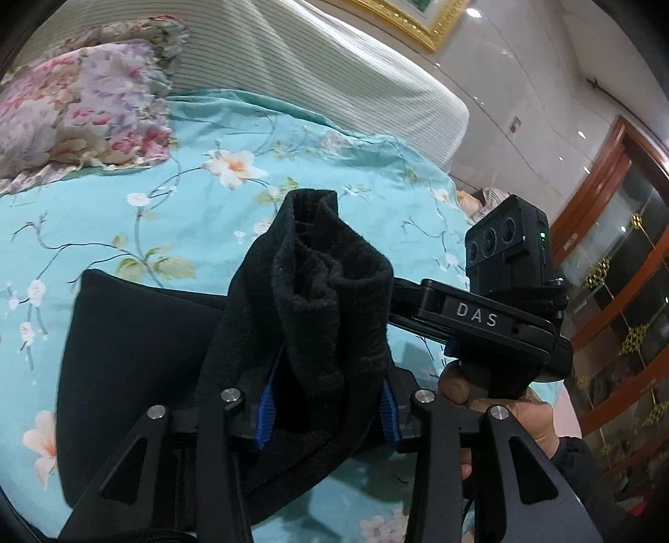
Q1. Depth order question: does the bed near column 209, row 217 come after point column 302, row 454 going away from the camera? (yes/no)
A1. Yes

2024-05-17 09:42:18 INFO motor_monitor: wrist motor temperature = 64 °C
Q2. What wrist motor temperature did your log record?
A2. The log recorded a wrist motor temperature of 64 °C.

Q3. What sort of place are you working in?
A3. I'm in a bedroom, over a bed with light blue floral bedding.

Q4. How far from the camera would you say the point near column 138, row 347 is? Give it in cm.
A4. 11.6 cm

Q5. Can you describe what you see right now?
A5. A gripper's jaws are around a bunched-up piece of black fabric on a blue floral bed, with a floral pillow at the upper left, a hand holding another gripper device marked DAS, and a wood-framed glass door on the right.

